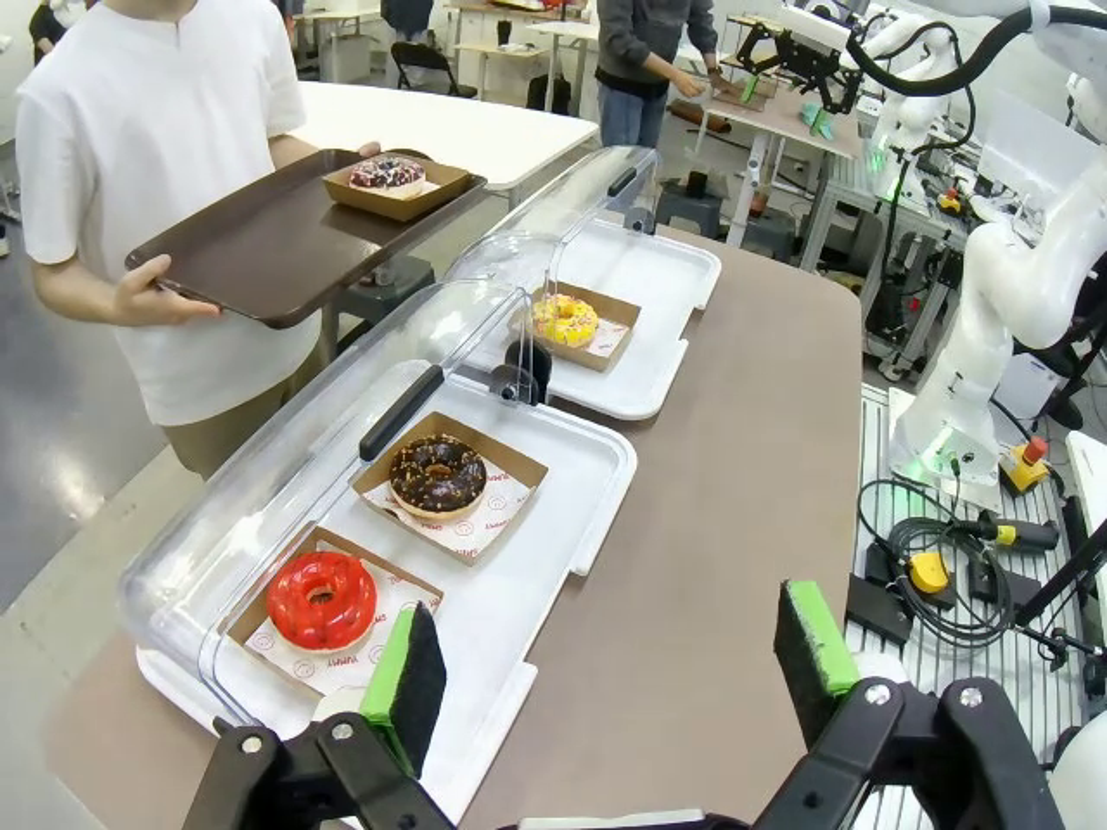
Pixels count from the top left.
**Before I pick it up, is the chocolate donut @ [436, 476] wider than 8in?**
no

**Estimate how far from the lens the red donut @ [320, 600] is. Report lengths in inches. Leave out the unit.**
18.4

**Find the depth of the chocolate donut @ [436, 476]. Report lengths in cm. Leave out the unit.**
58.1

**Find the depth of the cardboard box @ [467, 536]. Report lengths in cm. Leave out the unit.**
55.5

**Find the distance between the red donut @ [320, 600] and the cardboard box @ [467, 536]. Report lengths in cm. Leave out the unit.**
14.6

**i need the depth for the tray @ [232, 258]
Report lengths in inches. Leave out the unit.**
21.6

